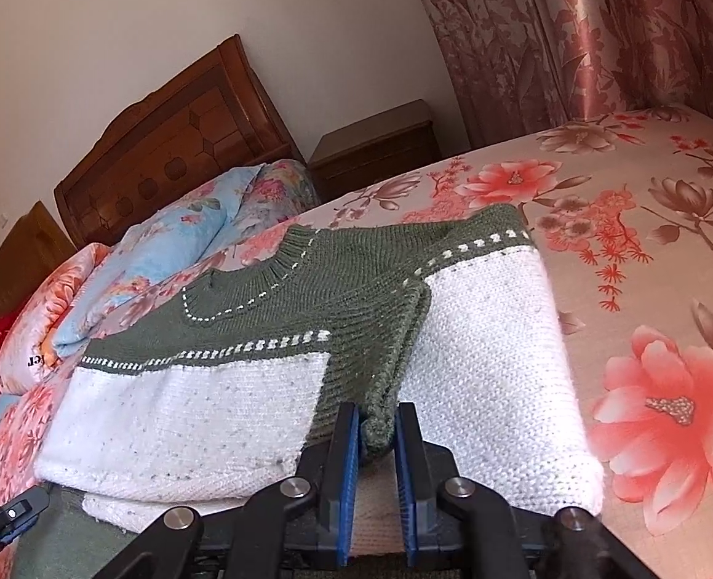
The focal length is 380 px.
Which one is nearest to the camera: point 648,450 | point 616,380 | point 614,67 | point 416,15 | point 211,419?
point 648,450

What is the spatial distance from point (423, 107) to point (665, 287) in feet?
4.524

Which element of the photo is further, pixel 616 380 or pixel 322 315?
pixel 322 315

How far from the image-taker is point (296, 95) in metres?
1.479

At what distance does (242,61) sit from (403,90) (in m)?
0.686

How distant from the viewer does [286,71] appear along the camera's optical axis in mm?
1409

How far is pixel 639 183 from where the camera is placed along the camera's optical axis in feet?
0.668

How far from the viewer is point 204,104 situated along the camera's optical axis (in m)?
1.418

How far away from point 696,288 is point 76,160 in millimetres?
2468

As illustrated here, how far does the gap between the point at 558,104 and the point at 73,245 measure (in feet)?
8.623

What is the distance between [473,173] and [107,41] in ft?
6.643

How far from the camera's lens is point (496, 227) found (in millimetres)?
183

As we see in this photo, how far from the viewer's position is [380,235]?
254 millimetres

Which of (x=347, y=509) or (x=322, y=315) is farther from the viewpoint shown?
(x=322, y=315)

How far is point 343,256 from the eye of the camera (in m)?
0.254

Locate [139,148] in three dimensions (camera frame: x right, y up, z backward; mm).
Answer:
(-1065, 699, -1542)

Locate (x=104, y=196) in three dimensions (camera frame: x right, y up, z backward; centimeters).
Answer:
(-138.2, 52.5, -169.4)

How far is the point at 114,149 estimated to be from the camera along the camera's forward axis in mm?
1555

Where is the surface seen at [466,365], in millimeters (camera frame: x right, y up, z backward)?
(41, -29, -137)

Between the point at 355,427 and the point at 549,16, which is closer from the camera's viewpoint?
the point at 355,427

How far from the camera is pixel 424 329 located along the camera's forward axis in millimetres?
162

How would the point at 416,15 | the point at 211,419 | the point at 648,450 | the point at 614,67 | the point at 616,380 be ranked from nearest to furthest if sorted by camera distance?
the point at 648,450 < the point at 616,380 < the point at 211,419 < the point at 614,67 < the point at 416,15
